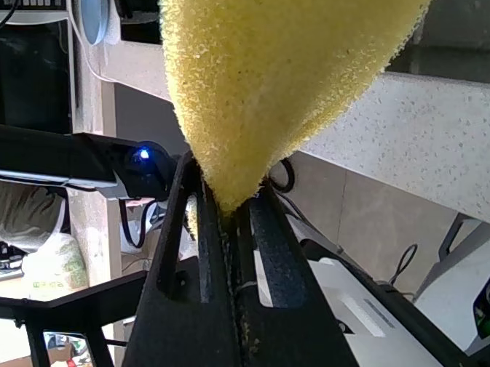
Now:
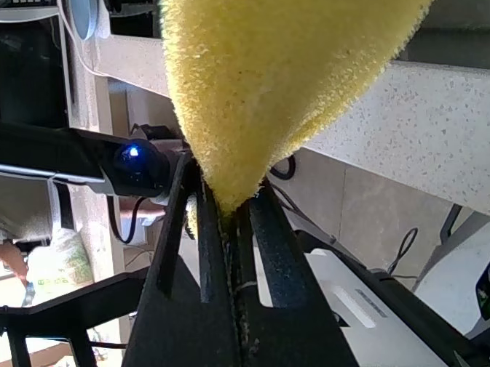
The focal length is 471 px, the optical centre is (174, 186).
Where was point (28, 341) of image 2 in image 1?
[46, 335]
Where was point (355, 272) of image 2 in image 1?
[363, 282]
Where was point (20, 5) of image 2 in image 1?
[29, 8]
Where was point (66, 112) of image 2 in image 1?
[70, 116]
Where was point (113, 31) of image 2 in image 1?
[123, 37]
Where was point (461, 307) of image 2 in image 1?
[458, 325]
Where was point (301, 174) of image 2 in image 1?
[300, 188]
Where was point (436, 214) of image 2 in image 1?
[434, 232]
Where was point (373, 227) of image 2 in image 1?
[371, 243]
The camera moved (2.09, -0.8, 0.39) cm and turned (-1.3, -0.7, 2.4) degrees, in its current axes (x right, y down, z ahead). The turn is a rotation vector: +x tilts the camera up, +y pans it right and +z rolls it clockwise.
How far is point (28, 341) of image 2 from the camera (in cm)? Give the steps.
Same point in image 1: (46, 335)
Lens distortion: small
With the camera's turn undone = (46, 335) rotated by (1.3, 0.7, -2.4) degrees = (59, 328)
Parallax in x = 59 − 28 = 31 px
Pixels from centre = 59 − 174 = -115 px
Depth = (focal length × move right − pixels from centre × move ahead) / parallax = (471 × 2.09 − (-115) × 0.39) / 31 = (984.39 − (-44.85)) / 31 = 1029.24 / 31 = 33.2 cm
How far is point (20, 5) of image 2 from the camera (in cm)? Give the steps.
Same point in image 1: (29, 8)
Lens distortion: small
With the camera's turn undone = (29, 8) rotated by (1.3, 0.7, -2.4) degrees = (26, 3)
Parallax in x = 26 − 20 = 6 px, too small to triangulate
Depth by eye ≈ 131.7 cm
